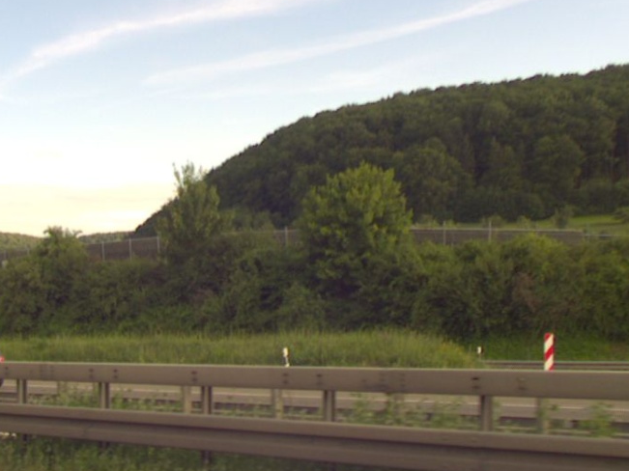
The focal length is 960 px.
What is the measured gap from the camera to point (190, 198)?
5916 centimetres

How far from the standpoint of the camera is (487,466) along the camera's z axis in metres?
6.83

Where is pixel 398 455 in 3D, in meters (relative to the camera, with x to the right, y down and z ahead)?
(0.61, 1.57, 7.14)

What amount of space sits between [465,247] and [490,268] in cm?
462

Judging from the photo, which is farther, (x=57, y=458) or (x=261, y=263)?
(x=261, y=263)

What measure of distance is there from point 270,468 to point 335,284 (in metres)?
44.9

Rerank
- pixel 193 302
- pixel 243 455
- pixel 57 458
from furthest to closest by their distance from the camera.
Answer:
pixel 193 302 > pixel 57 458 > pixel 243 455

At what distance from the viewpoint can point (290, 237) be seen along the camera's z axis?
62180mm

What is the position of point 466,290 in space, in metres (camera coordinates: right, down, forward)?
(7.11, 2.63, 47.78)

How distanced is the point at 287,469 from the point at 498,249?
4103cm

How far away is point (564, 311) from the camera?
46704mm

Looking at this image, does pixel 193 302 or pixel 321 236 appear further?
pixel 193 302

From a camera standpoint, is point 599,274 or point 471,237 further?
point 471,237

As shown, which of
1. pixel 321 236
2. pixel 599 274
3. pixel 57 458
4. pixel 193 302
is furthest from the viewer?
pixel 193 302

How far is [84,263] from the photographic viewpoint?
63.2m

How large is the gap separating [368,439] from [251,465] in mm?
1525

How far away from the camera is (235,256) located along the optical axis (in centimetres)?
5691

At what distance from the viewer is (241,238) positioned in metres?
58.4

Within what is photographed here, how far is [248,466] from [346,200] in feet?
147

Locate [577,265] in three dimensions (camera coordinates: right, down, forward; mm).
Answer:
(12026, 1473, 47163)

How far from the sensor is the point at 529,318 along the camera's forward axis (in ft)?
154

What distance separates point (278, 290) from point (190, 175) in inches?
424

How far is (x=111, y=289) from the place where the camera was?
59.1 meters
